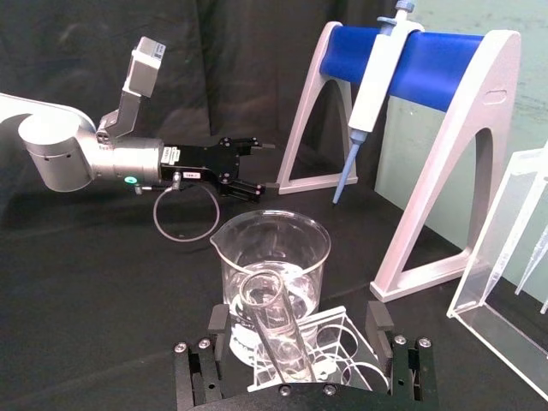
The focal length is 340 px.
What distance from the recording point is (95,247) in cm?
44.5

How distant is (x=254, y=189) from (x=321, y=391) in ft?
1.067

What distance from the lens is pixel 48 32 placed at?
642 mm

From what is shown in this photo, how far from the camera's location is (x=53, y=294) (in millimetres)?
372

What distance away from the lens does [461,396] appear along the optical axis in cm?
28.8

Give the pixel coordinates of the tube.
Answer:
(272, 329)

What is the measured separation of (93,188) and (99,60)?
0.296 metres

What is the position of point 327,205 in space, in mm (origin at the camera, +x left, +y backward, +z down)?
(-92, -571, 0)

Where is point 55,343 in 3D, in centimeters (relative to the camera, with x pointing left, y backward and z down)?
(20.8, -31.9, 13.1)

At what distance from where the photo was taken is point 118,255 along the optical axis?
433mm

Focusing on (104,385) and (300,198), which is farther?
(300,198)

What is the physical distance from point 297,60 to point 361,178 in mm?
374

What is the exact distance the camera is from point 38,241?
45.3 centimetres

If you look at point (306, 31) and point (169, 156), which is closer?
point (169, 156)

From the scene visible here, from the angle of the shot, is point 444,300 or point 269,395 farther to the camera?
point 444,300

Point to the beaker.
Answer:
[270,258]

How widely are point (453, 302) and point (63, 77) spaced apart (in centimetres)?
79.3

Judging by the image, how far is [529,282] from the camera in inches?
25.91

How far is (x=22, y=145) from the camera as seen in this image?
0.408 m
